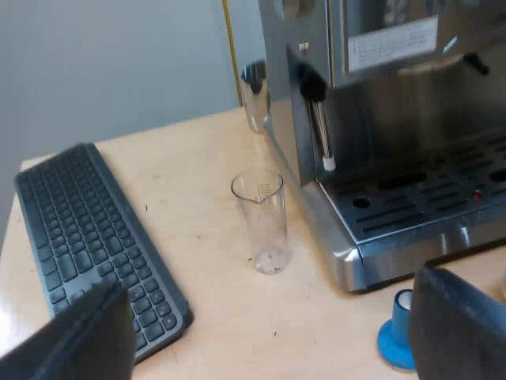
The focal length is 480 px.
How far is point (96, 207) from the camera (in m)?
0.641
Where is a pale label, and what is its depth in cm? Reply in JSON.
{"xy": [390, 39], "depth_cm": 34.8}
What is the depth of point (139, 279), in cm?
53.0
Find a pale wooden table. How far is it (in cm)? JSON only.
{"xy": [198, 150], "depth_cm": 74.5}
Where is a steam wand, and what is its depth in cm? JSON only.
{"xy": [322, 134], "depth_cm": 50.5}
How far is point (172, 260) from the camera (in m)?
0.568
